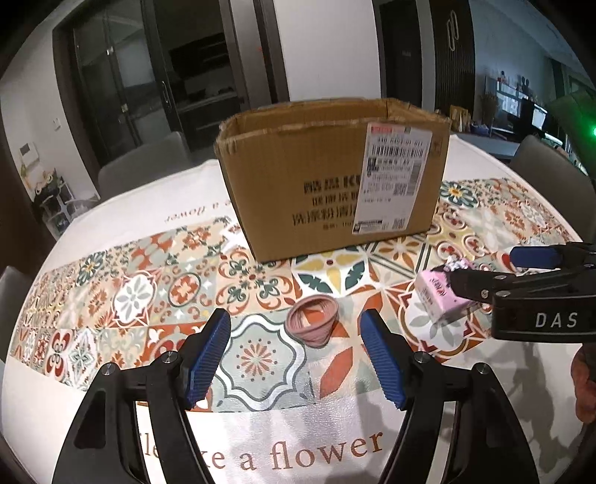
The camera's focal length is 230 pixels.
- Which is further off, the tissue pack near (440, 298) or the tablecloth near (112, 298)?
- the tablecloth
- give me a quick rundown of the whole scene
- A black gripper with blue pads reaches over a table covered with a floral tile-pattern cloth. On the table are an open cardboard box with a shipping label, a coiled pinkish strap-like item and a small pink packet, with another black gripper arm coming in from the right. Chairs, dark-framed glass doors and a room with a screen are in the background.
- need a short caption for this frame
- Open gripper over a patterned dining table
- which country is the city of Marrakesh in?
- Marrakesh is in Morocco.
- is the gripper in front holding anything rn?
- No, the jaws with the blue pads are open and empty.
